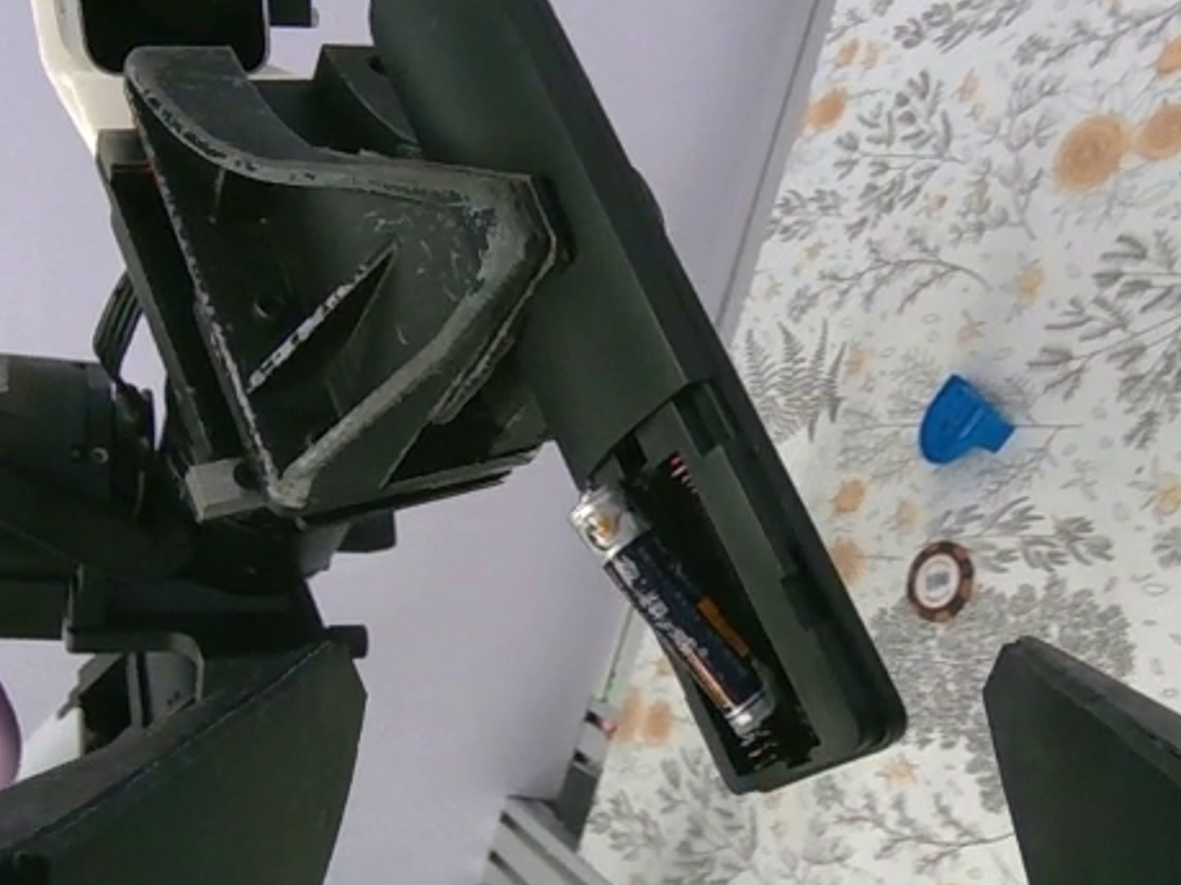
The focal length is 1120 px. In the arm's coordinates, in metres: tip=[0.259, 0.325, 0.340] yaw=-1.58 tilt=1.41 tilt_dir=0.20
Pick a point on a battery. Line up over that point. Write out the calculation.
Battery: at (688, 621)
Going straight down, the gripper lands at: (759, 686)
Error right in the image ~ -0.007 m
Error up in the image ~ 0.011 m
Image right, in the arm's axes = (cos(yaw), sin(yaw)) = (cos(-1.58), sin(-1.58)) = (-0.009, -1.000)
Image up, in the arm's axes = (-sin(yaw), cos(yaw)) = (1.000, -0.009)
Move = error right * image right + error up * image up = -0.007 * (-0.009, -1.000) + 0.011 * (1.000, -0.009) = (0.011, 0.007) m
Target = tip + move = (0.259, 0.325) + (0.011, 0.007) = (0.270, 0.332) m
Distance to move = sqrt(0.011**2 + 0.007**2) = 0.013 m
Already lined up (within 0.02 m)? 0.013 < 0.02, so yes
